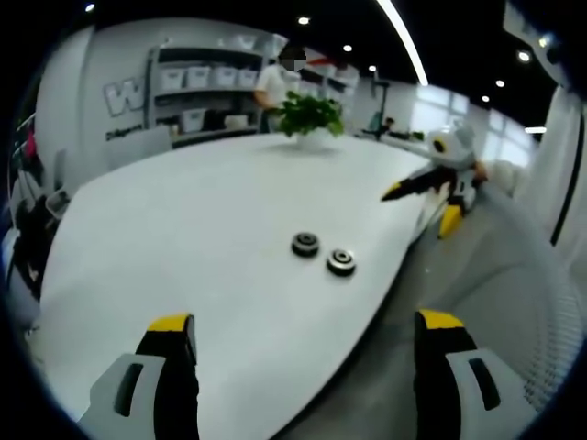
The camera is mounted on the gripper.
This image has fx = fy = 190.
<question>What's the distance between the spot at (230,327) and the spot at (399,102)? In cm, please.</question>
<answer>~559.7 cm</answer>
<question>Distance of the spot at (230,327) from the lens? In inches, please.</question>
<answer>~7.2 in</answer>
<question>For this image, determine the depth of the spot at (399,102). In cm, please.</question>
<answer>~384.4 cm</answer>
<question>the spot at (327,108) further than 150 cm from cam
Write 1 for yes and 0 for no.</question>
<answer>0</answer>
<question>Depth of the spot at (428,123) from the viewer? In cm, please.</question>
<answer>~357.5 cm</answer>
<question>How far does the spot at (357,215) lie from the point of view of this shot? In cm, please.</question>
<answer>~41.4 cm</answer>
